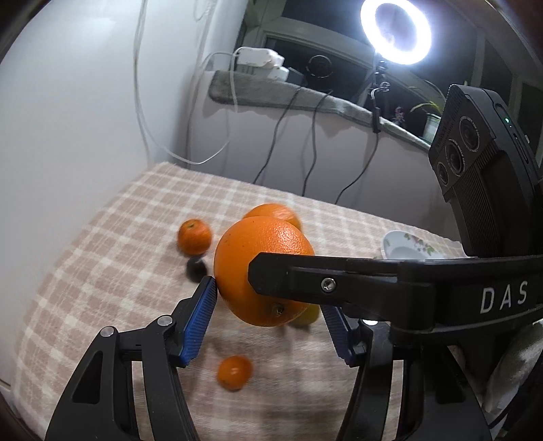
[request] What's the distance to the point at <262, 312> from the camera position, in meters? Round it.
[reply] I'd say 0.10 meters.
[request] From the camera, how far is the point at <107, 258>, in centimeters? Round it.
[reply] I'd estimate 17 centimeters.
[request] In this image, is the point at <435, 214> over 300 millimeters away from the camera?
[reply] yes
